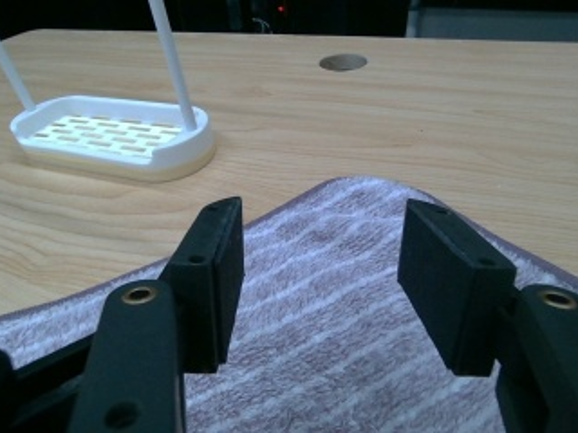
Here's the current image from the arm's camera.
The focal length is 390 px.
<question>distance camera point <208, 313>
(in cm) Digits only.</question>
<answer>8</answer>
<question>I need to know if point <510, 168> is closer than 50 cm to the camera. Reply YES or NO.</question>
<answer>YES</answer>
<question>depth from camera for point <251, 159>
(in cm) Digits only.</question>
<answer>27</answer>
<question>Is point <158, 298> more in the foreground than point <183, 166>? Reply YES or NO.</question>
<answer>YES</answer>
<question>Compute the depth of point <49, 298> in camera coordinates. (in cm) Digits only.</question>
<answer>19</answer>
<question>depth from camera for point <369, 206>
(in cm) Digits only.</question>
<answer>22</answer>
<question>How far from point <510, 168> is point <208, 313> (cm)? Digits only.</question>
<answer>23</answer>
